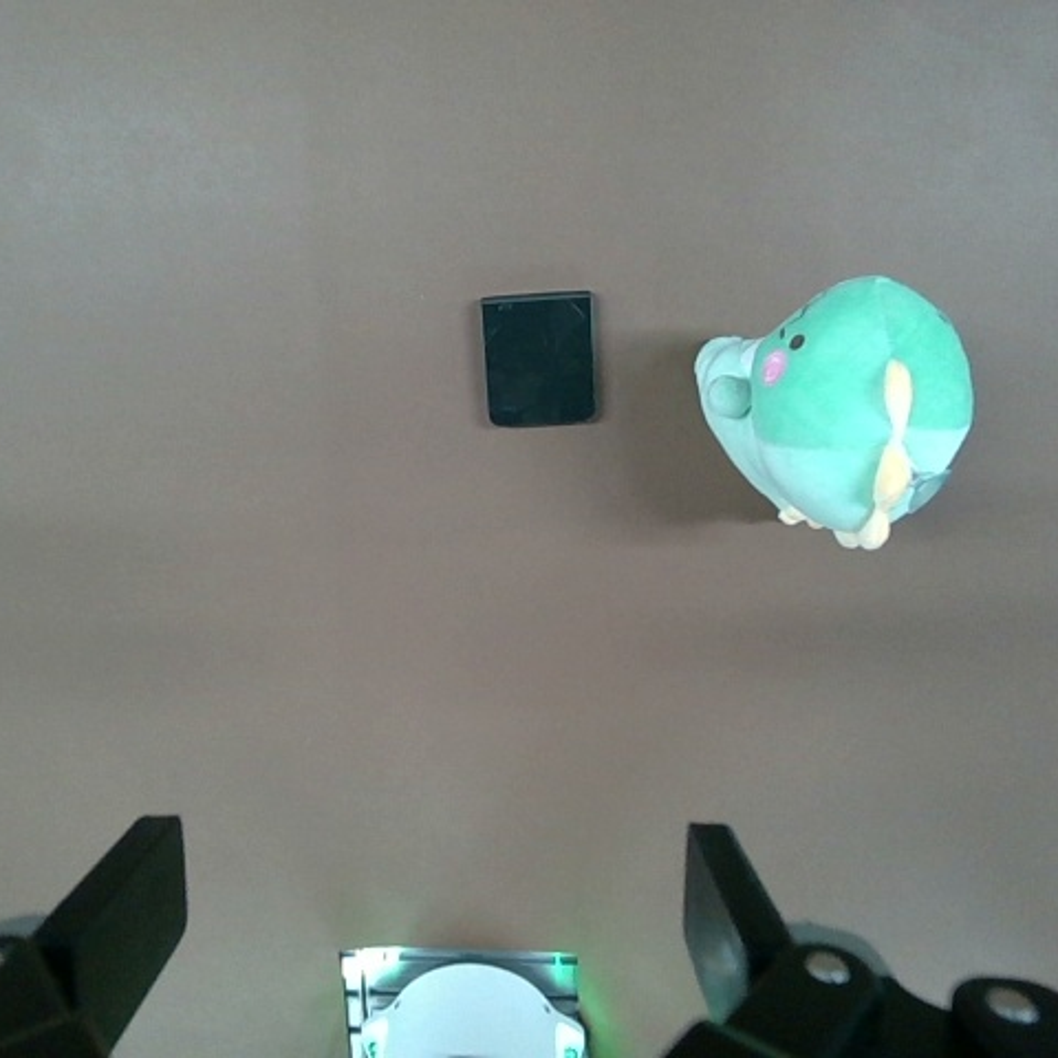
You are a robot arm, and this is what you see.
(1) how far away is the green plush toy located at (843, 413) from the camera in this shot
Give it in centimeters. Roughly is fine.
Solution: It's roughly 40 cm from the lens.
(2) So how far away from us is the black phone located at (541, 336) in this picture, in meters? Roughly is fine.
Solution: I'd estimate 0.55 m.
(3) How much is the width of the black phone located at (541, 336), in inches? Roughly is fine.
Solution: roughly 3 in
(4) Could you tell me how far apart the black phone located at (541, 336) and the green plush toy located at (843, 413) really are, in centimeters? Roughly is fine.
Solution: That's roughly 22 cm.
